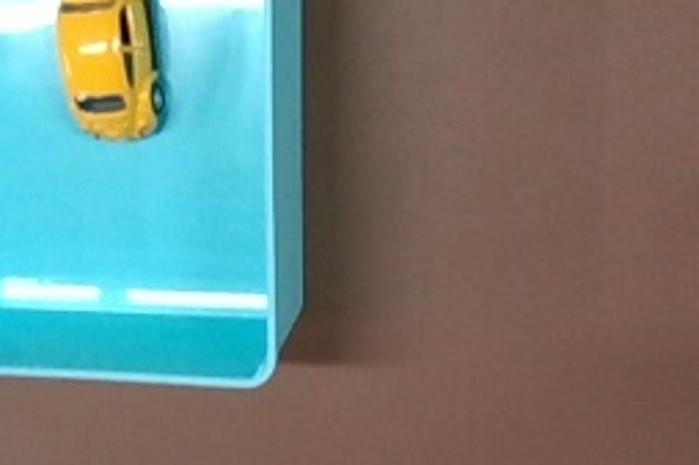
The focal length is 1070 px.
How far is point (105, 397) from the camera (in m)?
0.61
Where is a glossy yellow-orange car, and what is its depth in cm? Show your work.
Pixel: (111, 70)
Edges: (57, 46), (153, 34)
Size in the image = √((153 − 57)² + (46 − 34)²) = 97 px
Physical size ≈ 4.8 cm
Depth = focal length × physical size ÷ size in the image = 1070 × 4.8 ÷ 97 = 52.9 cm
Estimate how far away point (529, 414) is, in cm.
59.7
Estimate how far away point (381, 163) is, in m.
0.58
